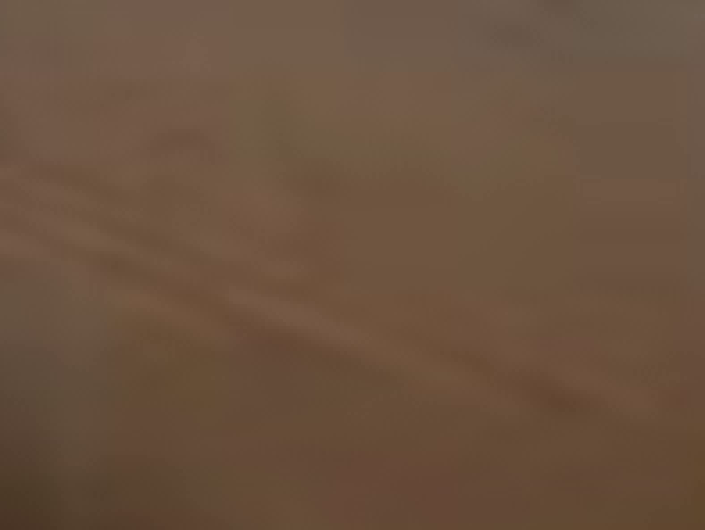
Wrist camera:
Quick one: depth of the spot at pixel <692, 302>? Around 40.0 centimeters.
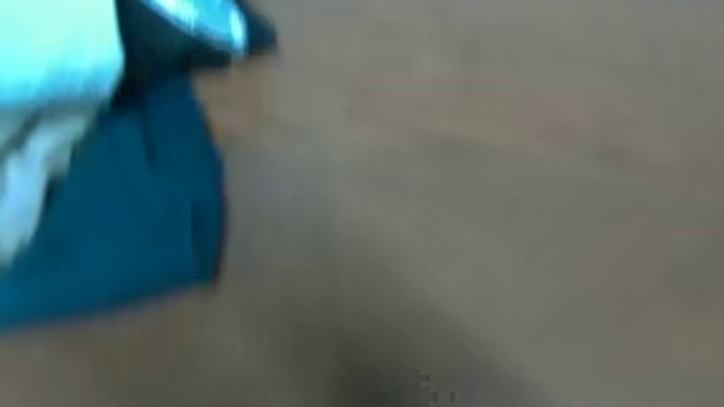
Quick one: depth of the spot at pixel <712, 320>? Around 35.2 centimeters.
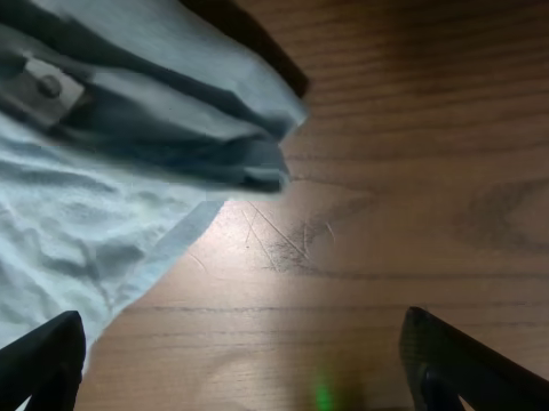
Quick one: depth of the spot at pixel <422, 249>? Around 19.4 centimeters.
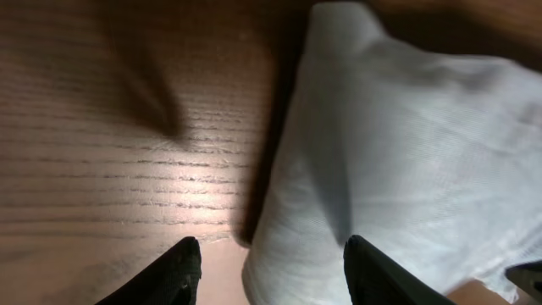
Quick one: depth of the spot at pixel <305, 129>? Around 12.6 centimeters.
